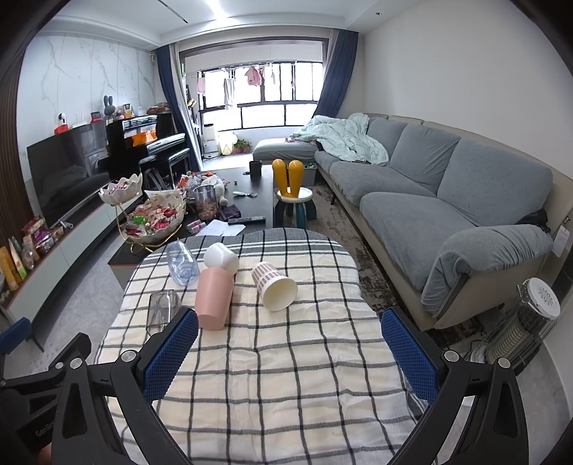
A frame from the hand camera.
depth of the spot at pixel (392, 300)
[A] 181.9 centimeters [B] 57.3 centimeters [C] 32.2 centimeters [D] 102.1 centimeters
D
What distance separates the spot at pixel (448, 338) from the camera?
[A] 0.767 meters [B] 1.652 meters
A
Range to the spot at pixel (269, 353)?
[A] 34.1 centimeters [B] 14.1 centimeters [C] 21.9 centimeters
A
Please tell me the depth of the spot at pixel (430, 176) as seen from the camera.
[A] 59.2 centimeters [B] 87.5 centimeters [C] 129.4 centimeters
C
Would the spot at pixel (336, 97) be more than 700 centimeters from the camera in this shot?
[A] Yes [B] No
B
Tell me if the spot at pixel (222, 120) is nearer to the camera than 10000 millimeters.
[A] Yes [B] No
A
